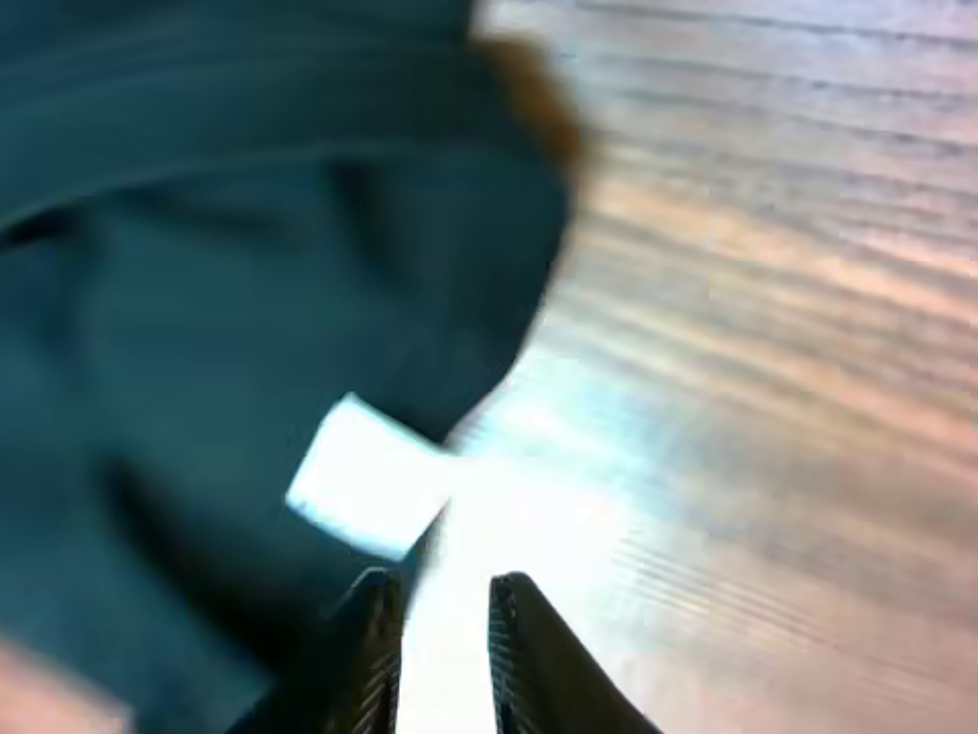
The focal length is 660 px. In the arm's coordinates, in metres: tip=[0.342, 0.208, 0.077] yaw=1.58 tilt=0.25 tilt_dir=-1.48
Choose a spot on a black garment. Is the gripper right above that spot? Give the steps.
Black garment: at (219, 196)
Spot straight below the gripper: (528, 358)
Error right in the picture ≈ -0.078 m
Error up in the picture ≈ 0.039 m
Picture right, in the arm's axes = (cos(yaw), sin(yaw)) = (cos(1.58), sin(1.58)) = (-0.009, 1.000)
Picture up, in the arm's axes = (-sin(yaw), cos(yaw)) = (-1.000, -0.009)
Move = error right * picture right + error up * picture up = -0.078 * (-0.009, 1.000) + 0.039 * (-1.000, -0.009) = (-0.038, -0.078) m
Target = tip + move = (0.342, 0.208) + (-0.038, -0.078) = (0.304, 0.130) m
Length of the move = sqrt((-0.038)^2 + (-0.078)^2) = 0.087 m
Lined up (within 0.02 m)? 0.087 >= 0.02, so no
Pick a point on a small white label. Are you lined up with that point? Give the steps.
Small white label: at (369, 492)
Spot straight below the gripper: (528, 358)
Error right in the picture ≈ -0.042 m
Error up in the picture ≈ -0.045 m
Picture right, in the arm's axes = (cos(yaw), sin(yaw)) = (cos(1.58), sin(1.58)) = (-0.009, 1.000)
Picture up, in the arm's axes = (-sin(yaw), cos(yaw)) = (-1.000, -0.009)
Move = error right * picture right + error up * picture up = -0.042 * (-0.009, 1.000) + (-0.045) * (-1.000, -0.009) = (0.045, -0.042) m
Target = tip + move = (0.342, 0.208) + (0.045, -0.042) = (0.387, 0.166) m
Length of the move = sqrt(0.045^2 + (-0.042)^2) = 0.062 m
Lined up (within 0.02 m)? 0.062 >= 0.02, so no
